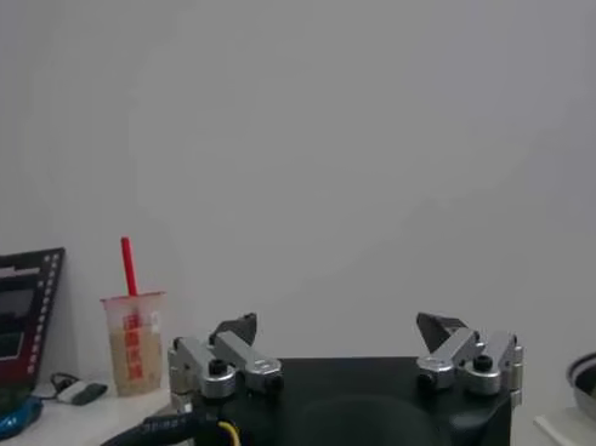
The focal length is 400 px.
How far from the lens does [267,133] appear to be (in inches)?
27.20

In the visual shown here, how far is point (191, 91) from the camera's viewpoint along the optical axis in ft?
2.374

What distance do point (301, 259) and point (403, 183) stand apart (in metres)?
0.209

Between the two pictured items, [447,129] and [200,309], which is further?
[200,309]

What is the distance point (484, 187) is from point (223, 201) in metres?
0.432

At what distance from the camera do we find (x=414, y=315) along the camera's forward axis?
624mm

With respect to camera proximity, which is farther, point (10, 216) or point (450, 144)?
point (10, 216)

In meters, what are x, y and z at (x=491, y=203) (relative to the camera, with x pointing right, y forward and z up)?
(0.305, 0.613, 0.031)

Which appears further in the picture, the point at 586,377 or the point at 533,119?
the point at 533,119

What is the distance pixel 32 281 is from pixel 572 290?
91.2 cm

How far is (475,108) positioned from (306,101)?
0.276 meters

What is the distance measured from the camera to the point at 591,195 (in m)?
0.585

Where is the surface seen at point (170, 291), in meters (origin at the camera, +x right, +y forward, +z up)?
(-0.223, 0.710, -0.120)

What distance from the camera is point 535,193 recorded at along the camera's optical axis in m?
0.600

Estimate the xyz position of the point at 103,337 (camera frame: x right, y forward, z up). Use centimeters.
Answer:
(-34.9, 73.0, -20.7)

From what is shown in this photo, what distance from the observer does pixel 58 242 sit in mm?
760

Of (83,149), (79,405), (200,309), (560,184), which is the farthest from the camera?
(83,149)

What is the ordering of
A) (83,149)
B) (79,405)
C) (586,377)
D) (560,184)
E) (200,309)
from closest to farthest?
(586,377) < (79,405) < (560,184) < (200,309) < (83,149)

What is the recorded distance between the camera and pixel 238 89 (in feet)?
2.317

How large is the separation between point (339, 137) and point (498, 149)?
0.254 m

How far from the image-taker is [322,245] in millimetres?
661

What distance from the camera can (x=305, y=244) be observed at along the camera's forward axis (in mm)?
667

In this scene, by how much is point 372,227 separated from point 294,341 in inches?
8.96
